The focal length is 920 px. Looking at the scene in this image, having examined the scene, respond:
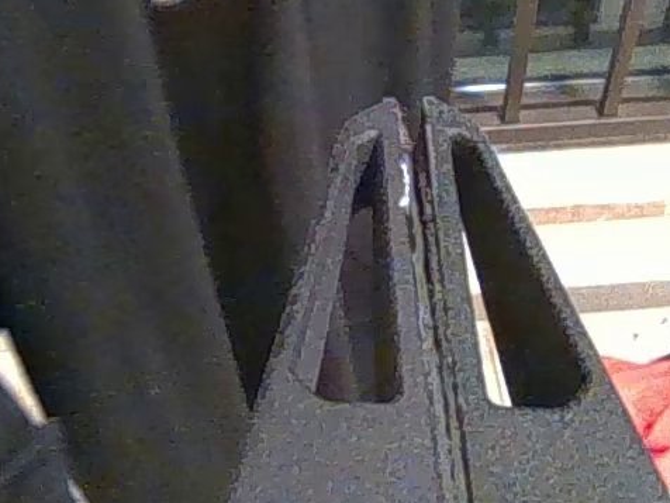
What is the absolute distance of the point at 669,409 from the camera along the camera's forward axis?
891 mm

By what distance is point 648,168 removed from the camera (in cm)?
117.7

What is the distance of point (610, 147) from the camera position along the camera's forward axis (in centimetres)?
119.4

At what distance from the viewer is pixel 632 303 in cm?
136.8

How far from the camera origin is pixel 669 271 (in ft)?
4.32

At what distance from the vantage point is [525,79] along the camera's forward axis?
1152 millimetres

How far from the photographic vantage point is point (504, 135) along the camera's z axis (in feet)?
3.89
